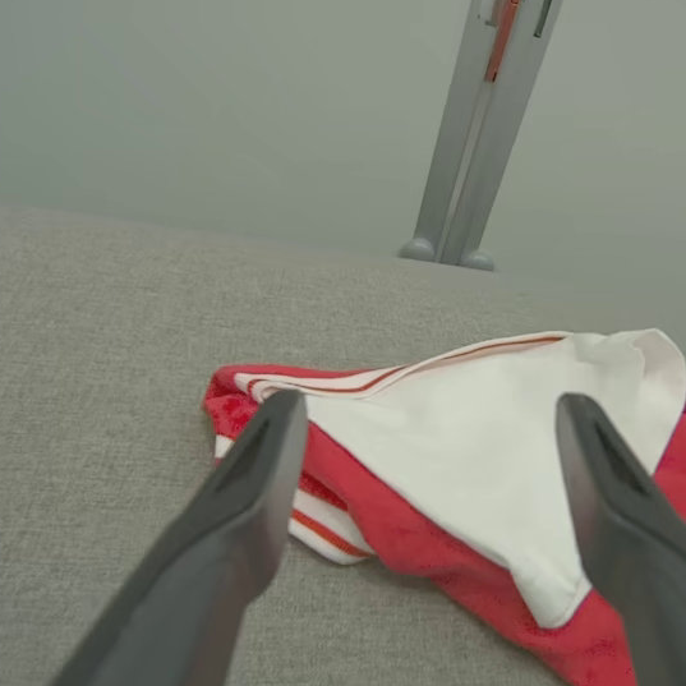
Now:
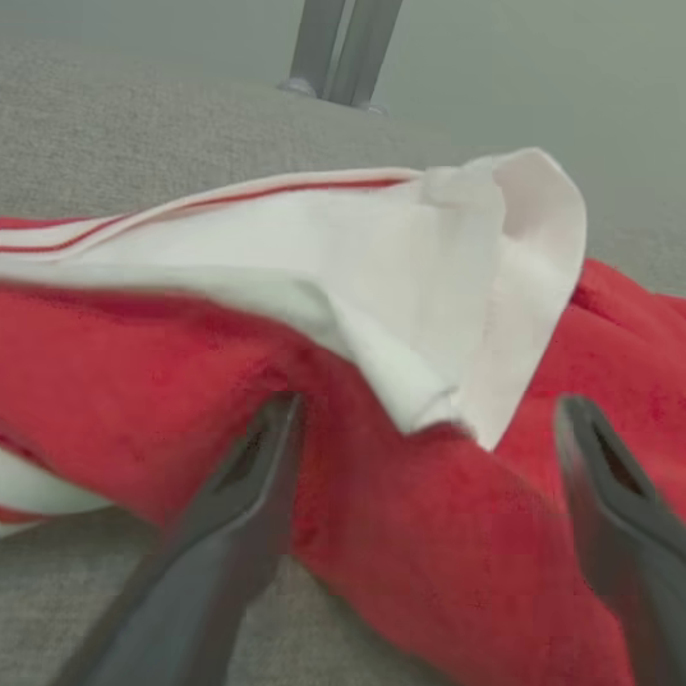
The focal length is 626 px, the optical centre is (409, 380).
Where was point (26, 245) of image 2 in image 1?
[344, 387]
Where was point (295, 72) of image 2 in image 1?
[417, 234]
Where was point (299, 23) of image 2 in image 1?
[421, 197]
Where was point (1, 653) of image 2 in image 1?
[380, 605]
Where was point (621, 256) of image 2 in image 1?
out of view
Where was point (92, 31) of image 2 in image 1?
[265, 215]
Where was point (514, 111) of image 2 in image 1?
[598, 249]
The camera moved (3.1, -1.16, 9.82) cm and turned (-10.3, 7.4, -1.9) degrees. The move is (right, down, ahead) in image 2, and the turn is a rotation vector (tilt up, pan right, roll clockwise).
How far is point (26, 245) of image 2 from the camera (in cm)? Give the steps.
In image 1: (344, 387)
Lens distortion: small
With the camera's turn undone = (344, 387) rotated by (10.3, -7.4, 1.9) degrees = (261, 269)
Disparity in x = 261 − 26 = 235 px
Pixels from centre = 261 − 409 = -148 px
Depth = (focal length × move right − pixels from centre × move ahead) ÷ disparity = (626 × 3.1 − (-148) × 9.82) ÷ 235 = (1940.6 − (-1453.36)) ÷ 235 = 3393.96 ÷ 235 = 14.4 cm
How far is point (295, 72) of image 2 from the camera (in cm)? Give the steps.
In image 1: (417, 234)
Lens distortion: small
With the camera's turn undone = (417, 234) rotated by (10.3, -7.4, 1.9) degrees = (341, 106)
Disparity in x = 341 − 295 = 46 px
Pixels from centre = 341 − 409 = -68 px
Depth = (focal length × move right − pixels from centre × move ahead) ÷ disparity = (626 × 3.1 − (-68) × 9.82) ÷ 46 = (1940.6 − (-667.76)) ÷ 46 = 2608.36 ÷ 46 = 56.7 cm
